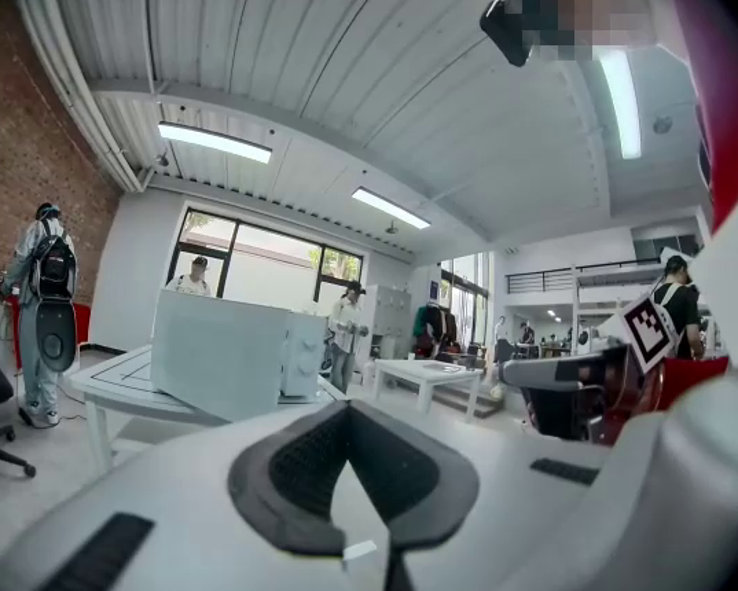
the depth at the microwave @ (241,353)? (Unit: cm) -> 34.6 centimetres
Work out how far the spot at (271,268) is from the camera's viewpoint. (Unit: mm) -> 3354 millimetres
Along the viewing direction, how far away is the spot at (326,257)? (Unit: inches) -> 154.9 inches
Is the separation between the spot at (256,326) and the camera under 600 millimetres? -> yep
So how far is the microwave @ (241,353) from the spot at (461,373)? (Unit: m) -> 1.612 metres
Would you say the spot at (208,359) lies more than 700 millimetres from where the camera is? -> nope
